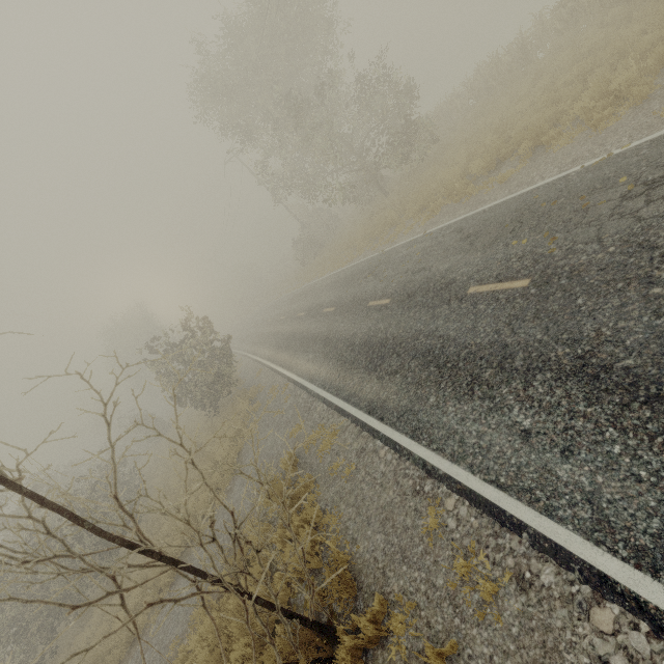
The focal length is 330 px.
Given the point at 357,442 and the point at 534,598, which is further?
the point at 357,442

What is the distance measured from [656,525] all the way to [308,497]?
6.21 metres

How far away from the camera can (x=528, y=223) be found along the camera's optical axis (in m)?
7.45

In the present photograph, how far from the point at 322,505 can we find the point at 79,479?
16570 millimetres

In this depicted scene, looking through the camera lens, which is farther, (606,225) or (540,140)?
(540,140)

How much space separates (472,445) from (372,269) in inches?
430

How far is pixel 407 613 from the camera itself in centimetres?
425

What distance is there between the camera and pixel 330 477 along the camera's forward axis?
7535 millimetres

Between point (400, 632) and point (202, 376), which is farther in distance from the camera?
point (202, 376)

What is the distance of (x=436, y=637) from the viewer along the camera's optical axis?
12.6 feet

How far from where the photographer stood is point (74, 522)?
353 centimetres

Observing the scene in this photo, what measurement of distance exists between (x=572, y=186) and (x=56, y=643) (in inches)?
1018

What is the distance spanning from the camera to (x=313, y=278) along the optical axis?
27.4 meters

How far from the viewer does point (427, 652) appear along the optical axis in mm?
3824

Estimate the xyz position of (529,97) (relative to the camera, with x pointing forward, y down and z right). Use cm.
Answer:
(1341, -949, 799)

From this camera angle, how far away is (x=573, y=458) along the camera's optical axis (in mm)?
3746

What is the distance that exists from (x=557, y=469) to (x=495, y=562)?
131 centimetres

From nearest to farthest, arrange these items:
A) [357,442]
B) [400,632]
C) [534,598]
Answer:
[534,598] → [400,632] → [357,442]

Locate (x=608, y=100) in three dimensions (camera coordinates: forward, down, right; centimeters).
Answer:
(829, -579, 690)

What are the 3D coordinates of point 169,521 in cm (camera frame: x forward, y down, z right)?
(1369, 781, -669)

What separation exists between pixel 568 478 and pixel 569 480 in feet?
0.08

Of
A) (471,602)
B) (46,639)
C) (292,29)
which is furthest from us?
(292,29)
